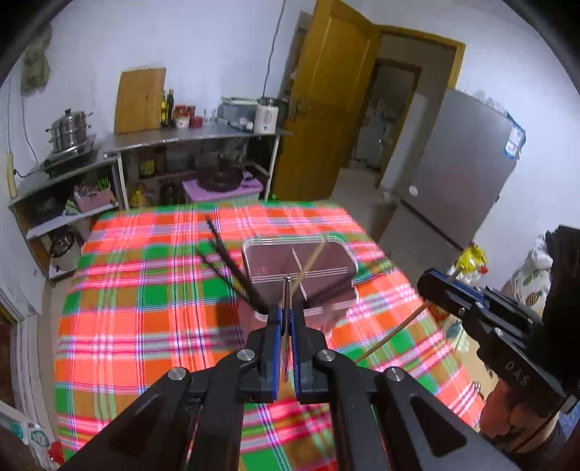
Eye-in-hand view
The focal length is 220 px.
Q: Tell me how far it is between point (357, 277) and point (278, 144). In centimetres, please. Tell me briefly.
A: 134.3 cm
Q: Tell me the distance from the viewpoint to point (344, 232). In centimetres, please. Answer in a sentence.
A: I'd say 59.4 cm.
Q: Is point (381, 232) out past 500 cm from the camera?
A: No
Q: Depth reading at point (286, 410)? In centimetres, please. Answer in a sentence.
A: It's about 25.5 cm away.
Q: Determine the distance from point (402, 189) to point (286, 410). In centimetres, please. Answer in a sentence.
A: It's about 309.8 cm.
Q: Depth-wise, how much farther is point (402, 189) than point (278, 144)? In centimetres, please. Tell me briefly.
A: Approximately 119.2 cm.
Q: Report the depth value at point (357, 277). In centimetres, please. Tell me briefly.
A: Looks like 47.2 cm.
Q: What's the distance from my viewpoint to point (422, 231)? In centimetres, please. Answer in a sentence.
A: Point (422, 231) sits about 110.2 cm away.
